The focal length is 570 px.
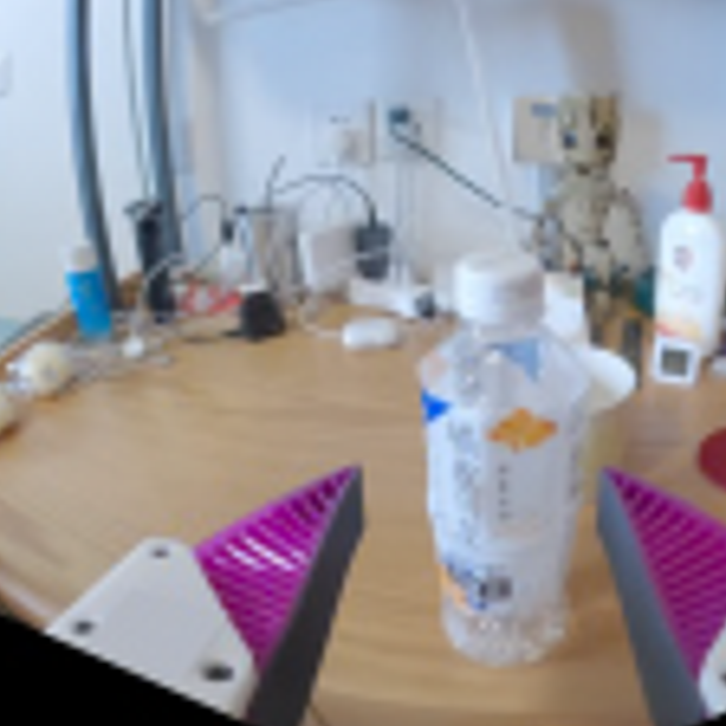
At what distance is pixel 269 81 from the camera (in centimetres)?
70.8

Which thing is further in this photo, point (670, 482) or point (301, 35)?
point (301, 35)

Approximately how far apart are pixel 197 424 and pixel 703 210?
1.607 feet

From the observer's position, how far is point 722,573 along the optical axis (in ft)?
0.285

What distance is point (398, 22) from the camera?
2.034 feet

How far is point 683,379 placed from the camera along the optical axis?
44.4 cm

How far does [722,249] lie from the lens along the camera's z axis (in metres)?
0.417

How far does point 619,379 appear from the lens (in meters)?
0.347

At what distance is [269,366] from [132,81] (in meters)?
0.525

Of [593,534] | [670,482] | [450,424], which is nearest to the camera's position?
[450,424]

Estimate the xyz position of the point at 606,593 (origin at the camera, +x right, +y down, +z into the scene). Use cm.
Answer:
(12.8, 13.8, 28.3)

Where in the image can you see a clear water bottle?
(515, 476)

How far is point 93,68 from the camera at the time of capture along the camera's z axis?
0.804 meters

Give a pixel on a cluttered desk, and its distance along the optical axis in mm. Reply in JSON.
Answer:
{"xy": [139, 437], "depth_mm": 486}

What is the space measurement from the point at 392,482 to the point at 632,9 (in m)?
0.600

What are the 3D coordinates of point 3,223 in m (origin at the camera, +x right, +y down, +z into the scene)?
(-0.832, -0.252, 1.052)

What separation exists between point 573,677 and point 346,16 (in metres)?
0.735

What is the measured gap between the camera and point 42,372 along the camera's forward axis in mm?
535
